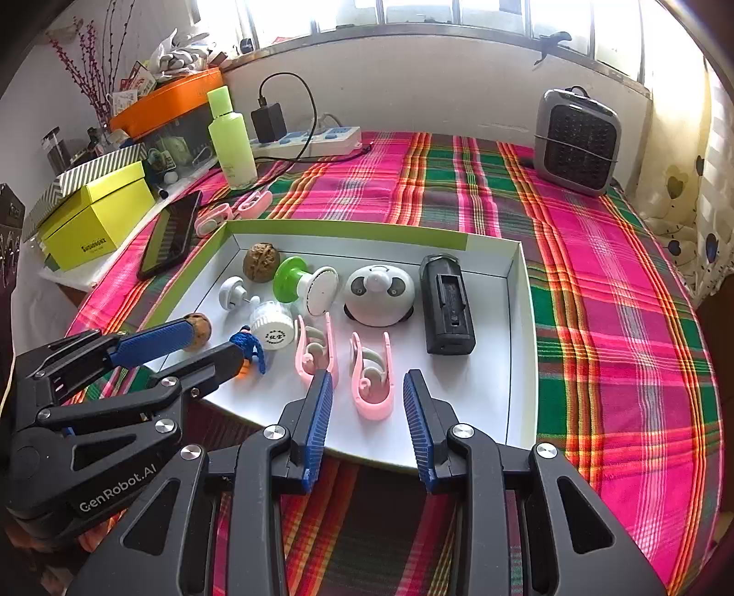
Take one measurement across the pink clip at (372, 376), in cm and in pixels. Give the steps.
Real size ≈ 3.8 cm
Edge pixels: (371, 349), (374, 420)
Apparent size = √((374 - 371)² + (420 - 349)²) = 71 px
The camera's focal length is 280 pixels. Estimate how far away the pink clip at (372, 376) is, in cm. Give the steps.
Distance = focal length · real size / apparent size = 280 · 3.8 / 71 = 15.0 cm
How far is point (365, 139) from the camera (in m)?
0.411
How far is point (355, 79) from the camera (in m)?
0.422
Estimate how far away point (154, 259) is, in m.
0.253
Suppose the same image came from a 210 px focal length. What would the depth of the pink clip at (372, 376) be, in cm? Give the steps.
Distance = focal length · real size / apparent size = 210 · 3.8 / 71 = 11.2 cm
